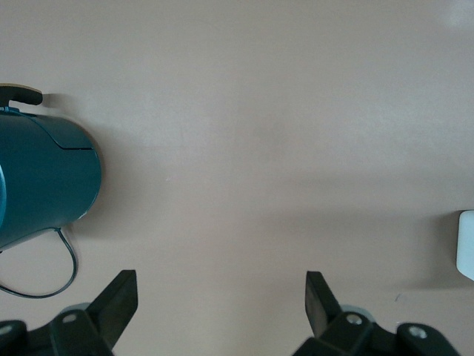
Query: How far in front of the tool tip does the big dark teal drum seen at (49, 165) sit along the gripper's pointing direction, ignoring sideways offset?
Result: 28.6 centimeters.
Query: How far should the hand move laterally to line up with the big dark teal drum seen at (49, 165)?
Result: Left 28.6 centimeters.
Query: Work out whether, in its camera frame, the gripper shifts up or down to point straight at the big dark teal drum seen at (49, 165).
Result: Up.
